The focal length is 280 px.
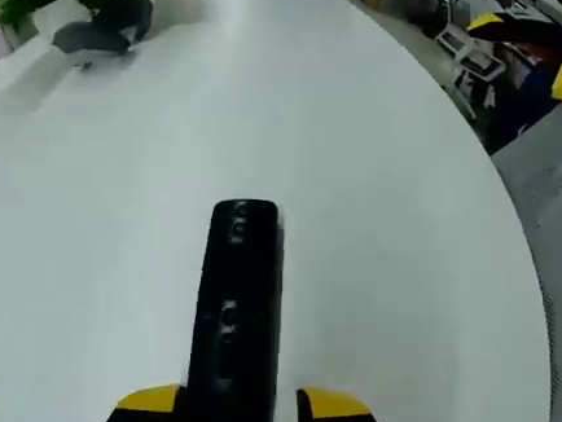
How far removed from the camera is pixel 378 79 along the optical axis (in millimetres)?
296

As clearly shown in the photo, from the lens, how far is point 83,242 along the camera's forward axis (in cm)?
14.5

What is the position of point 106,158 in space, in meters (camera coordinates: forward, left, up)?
(0.186, 0.137, 0.048)

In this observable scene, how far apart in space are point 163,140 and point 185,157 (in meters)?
0.030

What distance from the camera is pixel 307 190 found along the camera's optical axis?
0.184 meters

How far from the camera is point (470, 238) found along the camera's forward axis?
182 millimetres

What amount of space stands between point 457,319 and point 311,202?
0.422ft

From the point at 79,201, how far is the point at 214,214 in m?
0.110

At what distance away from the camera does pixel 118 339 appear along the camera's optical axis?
0.383 feet

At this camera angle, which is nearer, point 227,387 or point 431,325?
point 227,387

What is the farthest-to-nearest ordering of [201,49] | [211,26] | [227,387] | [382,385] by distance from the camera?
[211,26], [201,49], [382,385], [227,387]

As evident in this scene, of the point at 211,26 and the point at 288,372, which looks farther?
the point at 211,26

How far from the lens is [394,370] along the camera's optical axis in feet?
0.412

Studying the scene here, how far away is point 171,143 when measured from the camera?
0.650ft

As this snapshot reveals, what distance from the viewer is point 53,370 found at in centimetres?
9.7

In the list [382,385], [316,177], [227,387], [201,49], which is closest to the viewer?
[227,387]

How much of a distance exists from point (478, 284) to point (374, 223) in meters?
0.098

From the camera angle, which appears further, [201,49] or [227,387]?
[201,49]

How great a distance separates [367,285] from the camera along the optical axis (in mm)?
152

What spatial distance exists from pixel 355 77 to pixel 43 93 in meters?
0.420

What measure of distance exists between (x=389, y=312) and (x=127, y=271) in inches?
6.15

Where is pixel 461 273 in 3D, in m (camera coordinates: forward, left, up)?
(0.164, -0.133, -0.039)

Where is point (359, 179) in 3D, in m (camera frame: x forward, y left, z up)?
(0.196, -0.058, 0.024)
